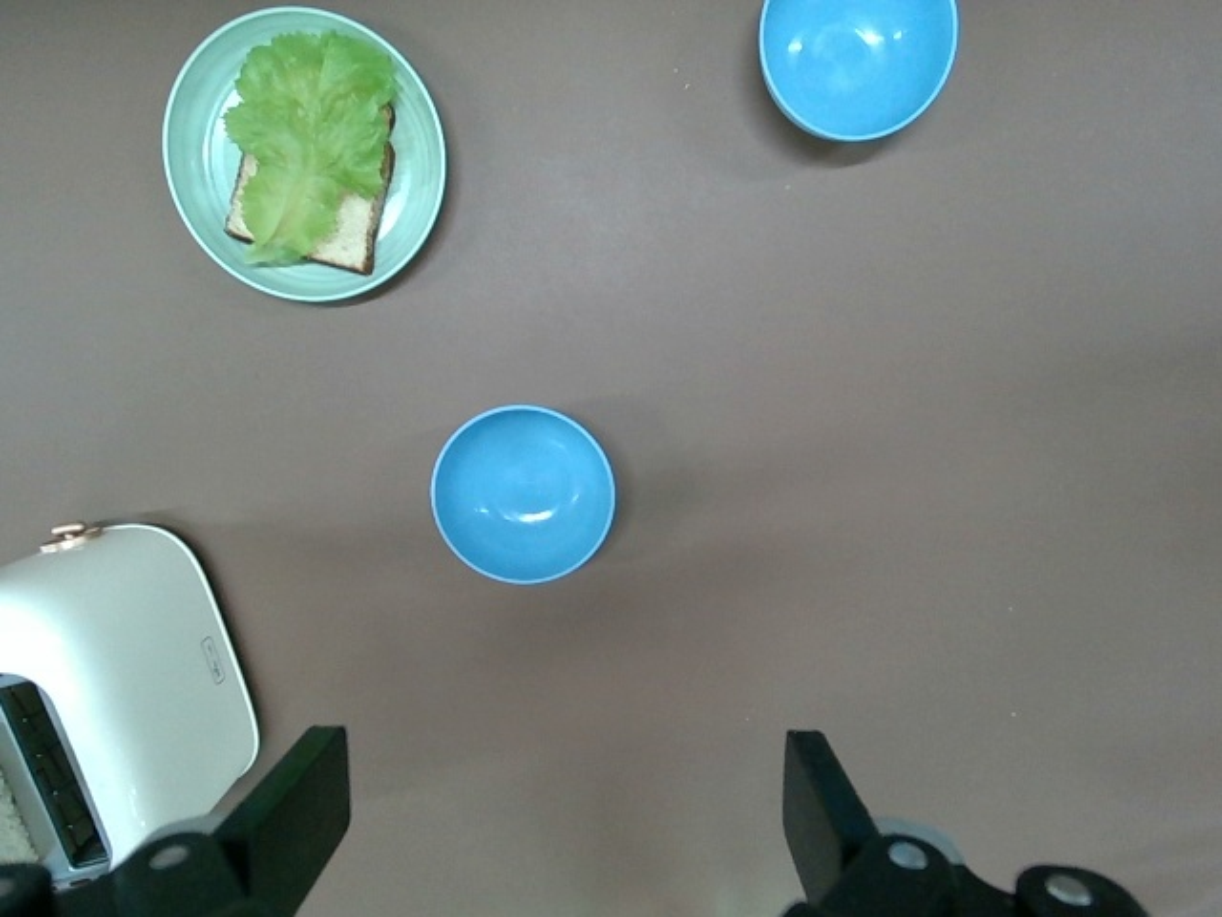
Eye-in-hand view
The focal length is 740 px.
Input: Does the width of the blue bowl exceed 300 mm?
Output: No
